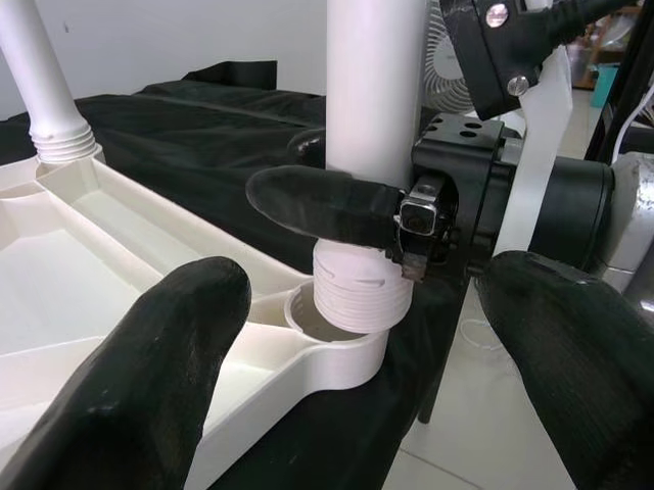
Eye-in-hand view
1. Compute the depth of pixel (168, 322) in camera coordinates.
About 6.7 cm
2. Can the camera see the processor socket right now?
No
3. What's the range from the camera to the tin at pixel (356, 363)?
This photo doesn't show any tin.
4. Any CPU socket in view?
No
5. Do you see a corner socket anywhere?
Yes
